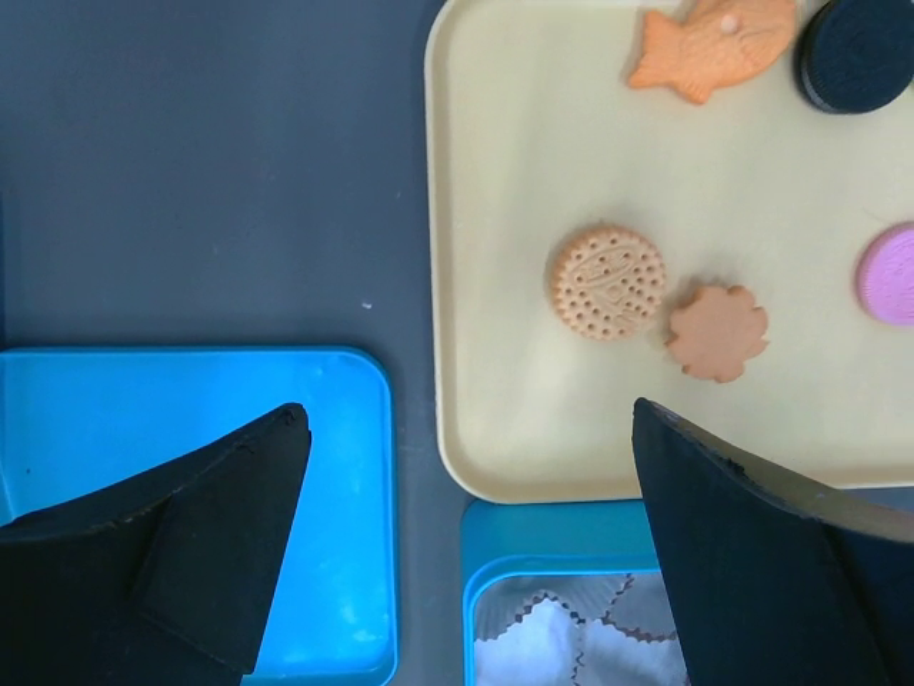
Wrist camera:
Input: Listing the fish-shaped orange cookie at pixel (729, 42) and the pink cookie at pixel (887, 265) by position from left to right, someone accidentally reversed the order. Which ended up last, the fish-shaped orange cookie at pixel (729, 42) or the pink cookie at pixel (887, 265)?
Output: The fish-shaped orange cookie.
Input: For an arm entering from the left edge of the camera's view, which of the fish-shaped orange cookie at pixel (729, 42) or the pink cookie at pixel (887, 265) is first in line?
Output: The fish-shaped orange cookie.
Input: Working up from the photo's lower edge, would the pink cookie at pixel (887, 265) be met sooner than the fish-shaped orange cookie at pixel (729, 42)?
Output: Yes.
